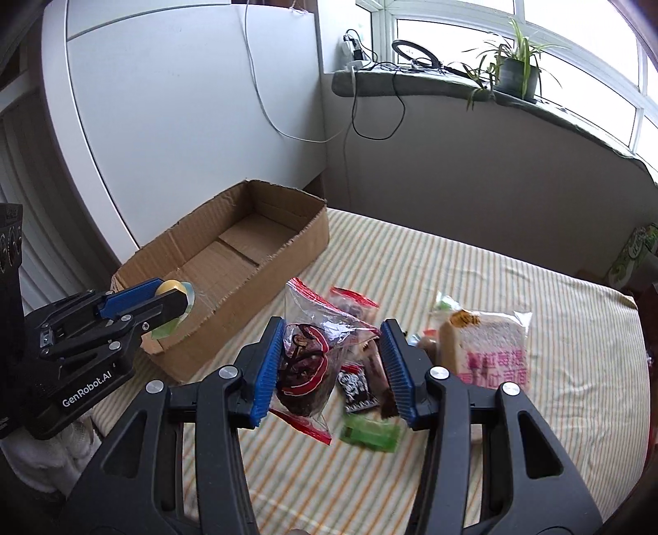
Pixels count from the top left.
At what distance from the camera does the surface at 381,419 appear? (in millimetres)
180 millimetres
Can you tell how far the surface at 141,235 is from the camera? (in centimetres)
30.7 centimetres
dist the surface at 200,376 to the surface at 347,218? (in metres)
0.290 metres
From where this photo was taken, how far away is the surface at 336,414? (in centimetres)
18.7 centimetres
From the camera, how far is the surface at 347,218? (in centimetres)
37.7 centimetres
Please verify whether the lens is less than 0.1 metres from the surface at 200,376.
No
